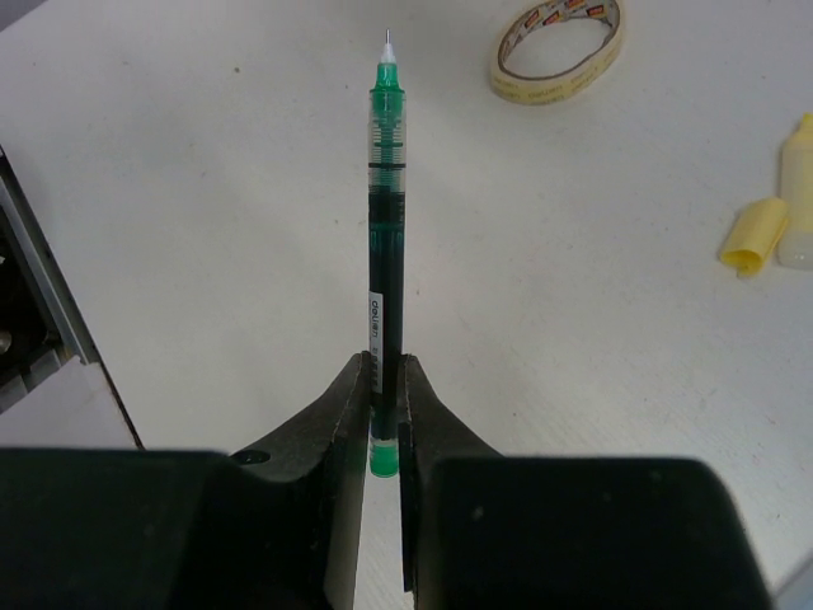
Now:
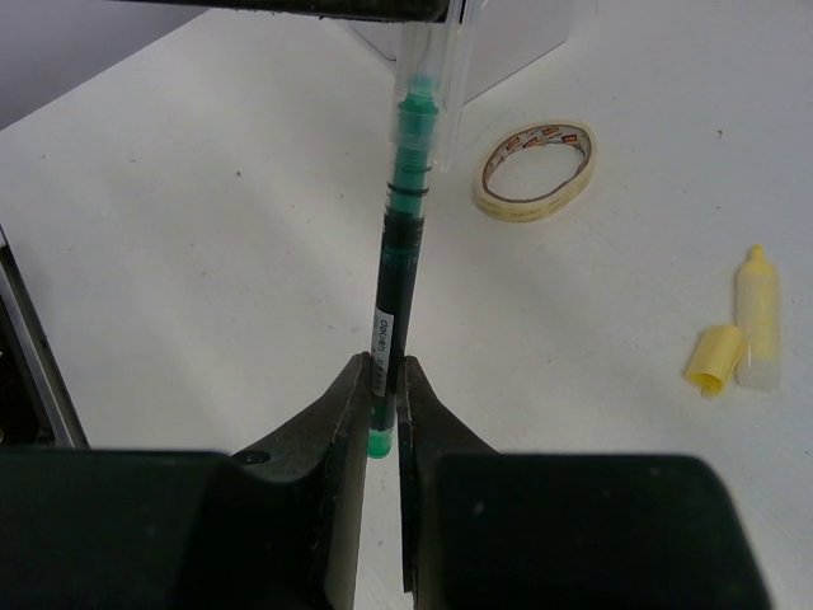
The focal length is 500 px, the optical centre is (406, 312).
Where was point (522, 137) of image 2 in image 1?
[542, 11]
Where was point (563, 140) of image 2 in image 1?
[588, 13]
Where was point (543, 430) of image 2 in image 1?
[562, 317]
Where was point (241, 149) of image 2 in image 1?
[239, 44]
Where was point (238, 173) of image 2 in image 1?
[236, 69]
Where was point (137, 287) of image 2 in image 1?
[137, 192]
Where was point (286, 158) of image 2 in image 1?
[286, 50]
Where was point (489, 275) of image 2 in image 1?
[505, 161]
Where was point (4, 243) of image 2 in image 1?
[1, 153]
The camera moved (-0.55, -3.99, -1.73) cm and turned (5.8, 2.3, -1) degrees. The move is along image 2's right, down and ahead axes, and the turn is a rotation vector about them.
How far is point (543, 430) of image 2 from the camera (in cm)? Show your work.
In image 1: (562, 317)
Lens distortion: small
Corrected for the turn = (562, 317) rotated by (-5.8, -2.3, 1) degrees = (541, 370)
Shift in y = 370 − 430 = -60 px
Pixels from centre = 370 − 312 = 58 px
Depth = (focal length × move down − pixels from centre × move ahead) ÷ shift = (500 × (-3.99) − 58 × (-1.73)) ÷ (-60) = (-1995 − (-100.34)) ÷ (-60) = -1894.66 ÷ (-60) = 31.6 cm
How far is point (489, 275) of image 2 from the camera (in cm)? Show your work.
In image 1: (505, 161)
Lens distortion: small
Corrected for the turn = (505, 161) rotated by (-5.8, -2.3, 1) degrees = (484, 217)
Shift in y = 217 − 275 = -58 px
Pixels from centre = 217 − 312 = -95 px
Depth = (focal length × move down − pixels from centre × move ahead) ÷ shift = (500 × (-3.99) − (-95) × (-1.73)) ÷ (-58) = (-1995 − 164.35) ÷ (-58) = -2159.35 ÷ (-58) = 37.2 cm
